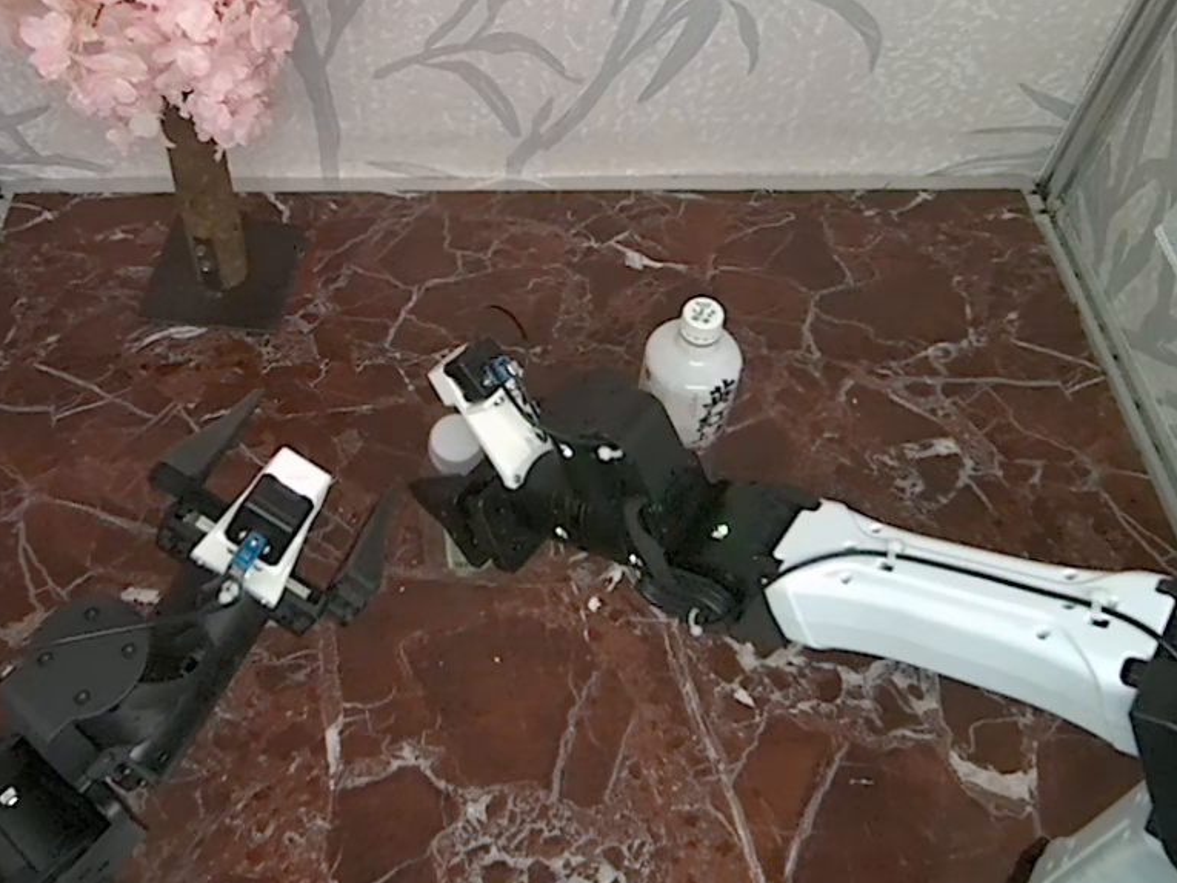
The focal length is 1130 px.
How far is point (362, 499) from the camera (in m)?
0.99
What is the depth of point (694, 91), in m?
1.19
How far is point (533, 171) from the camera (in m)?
1.26
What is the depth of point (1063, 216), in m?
1.27
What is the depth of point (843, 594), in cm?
55.8
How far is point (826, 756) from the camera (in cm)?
85.5
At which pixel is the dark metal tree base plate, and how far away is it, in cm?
(179, 293), 113.5 cm
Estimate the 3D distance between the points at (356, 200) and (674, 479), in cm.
66.9
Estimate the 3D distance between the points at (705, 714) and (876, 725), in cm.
13.0
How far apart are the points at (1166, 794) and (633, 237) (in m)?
0.79
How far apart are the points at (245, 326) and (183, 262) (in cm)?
8.9
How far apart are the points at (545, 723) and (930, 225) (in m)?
0.67
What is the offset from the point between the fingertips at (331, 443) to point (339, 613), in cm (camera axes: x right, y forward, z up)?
0.8, -3.0, -9.3
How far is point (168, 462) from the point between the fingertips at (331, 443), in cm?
10.3
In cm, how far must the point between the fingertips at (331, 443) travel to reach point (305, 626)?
10.9
